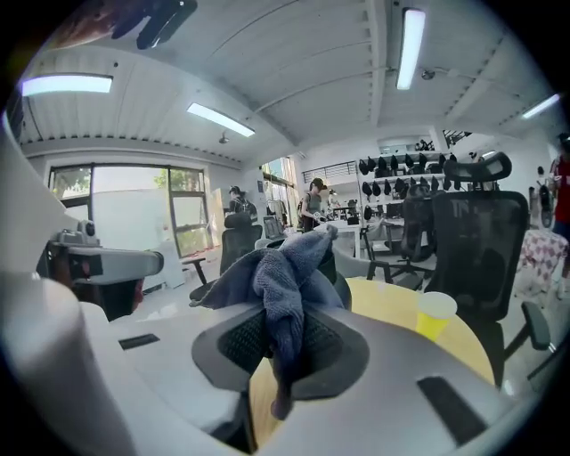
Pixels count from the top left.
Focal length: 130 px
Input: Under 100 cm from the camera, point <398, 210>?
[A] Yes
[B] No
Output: B
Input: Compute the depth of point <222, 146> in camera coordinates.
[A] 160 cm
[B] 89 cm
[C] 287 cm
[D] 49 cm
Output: C
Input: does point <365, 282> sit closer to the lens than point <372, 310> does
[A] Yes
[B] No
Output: B
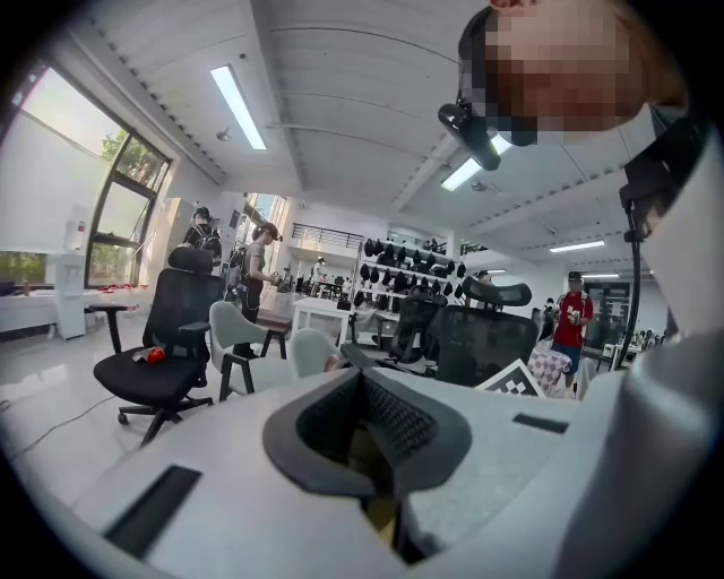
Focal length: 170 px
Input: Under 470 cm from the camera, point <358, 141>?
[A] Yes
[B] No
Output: A
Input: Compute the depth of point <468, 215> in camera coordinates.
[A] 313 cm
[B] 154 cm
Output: A
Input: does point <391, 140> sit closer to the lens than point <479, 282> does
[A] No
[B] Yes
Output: A
